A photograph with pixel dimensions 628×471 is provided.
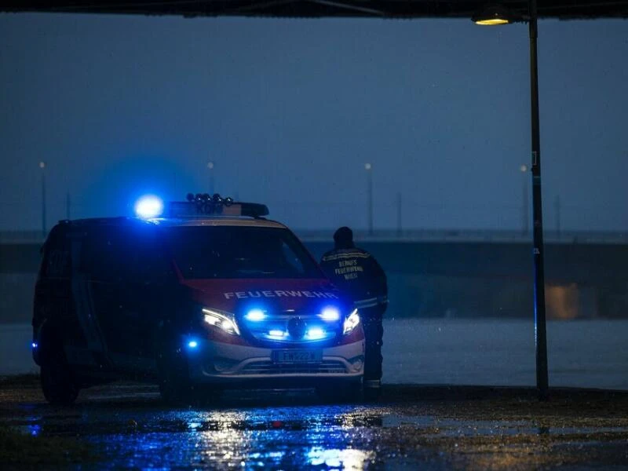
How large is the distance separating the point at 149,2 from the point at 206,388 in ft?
22.9

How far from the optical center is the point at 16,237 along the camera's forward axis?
76.8 meters

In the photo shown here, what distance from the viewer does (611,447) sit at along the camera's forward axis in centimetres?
1148

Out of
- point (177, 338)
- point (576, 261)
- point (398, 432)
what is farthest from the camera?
point (576, 261)

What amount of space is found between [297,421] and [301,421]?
8 centimetres

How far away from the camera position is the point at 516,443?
11812 mm

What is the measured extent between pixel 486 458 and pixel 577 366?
25.4 meters

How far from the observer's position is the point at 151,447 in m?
11.7

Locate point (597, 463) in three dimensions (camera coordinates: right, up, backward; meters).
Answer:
(1.87, -1.50, -10.55)

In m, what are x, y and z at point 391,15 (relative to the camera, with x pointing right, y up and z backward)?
(1.02, 2.90, -21.12)

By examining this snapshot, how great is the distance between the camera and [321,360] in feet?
51.1

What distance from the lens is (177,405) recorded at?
15.9 meters

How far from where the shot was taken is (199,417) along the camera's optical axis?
14.3 meters

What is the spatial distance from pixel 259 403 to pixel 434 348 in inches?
1143

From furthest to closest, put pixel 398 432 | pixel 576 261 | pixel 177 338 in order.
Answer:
pixel 576 261 → pixel 177 338 → pixel 398 432

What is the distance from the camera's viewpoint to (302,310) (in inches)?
611

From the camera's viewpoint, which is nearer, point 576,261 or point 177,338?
point 177,338

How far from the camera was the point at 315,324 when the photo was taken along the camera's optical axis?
1559 centimetres

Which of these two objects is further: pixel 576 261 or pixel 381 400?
pixel 576 261

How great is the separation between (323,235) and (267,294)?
64.3 m

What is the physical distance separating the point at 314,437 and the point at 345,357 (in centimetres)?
346

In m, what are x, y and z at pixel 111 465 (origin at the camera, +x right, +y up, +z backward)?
(-1.34, -1.53, -10.61)

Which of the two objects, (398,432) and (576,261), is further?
(576,261)
